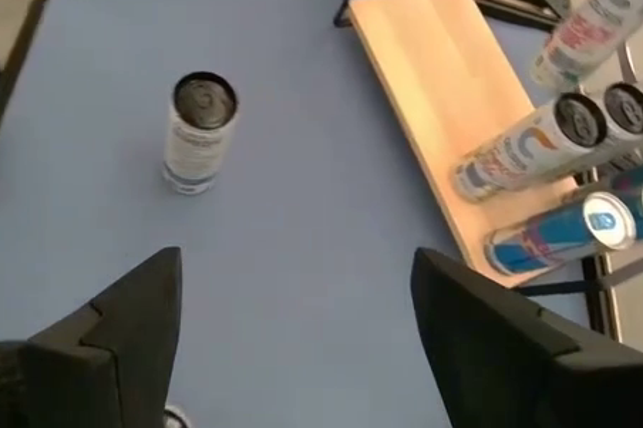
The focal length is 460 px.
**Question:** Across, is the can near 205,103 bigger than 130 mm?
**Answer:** no

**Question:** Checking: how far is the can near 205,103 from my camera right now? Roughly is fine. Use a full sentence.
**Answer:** Relative to the camera, the can near 205,103 sits at a depth of 372 mm.

